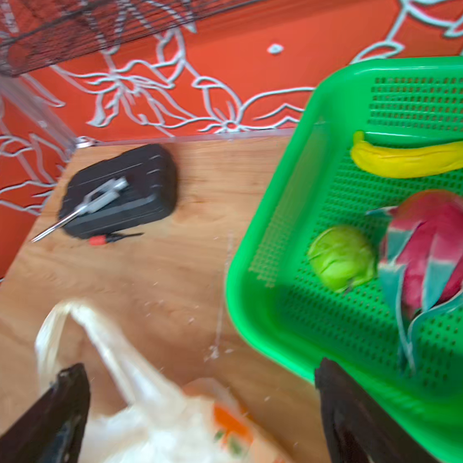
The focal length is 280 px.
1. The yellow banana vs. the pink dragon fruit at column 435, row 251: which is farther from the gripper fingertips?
yellow banana
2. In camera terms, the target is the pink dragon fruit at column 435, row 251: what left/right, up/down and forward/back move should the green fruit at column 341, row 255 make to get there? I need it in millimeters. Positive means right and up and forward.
[61, 9, -51]
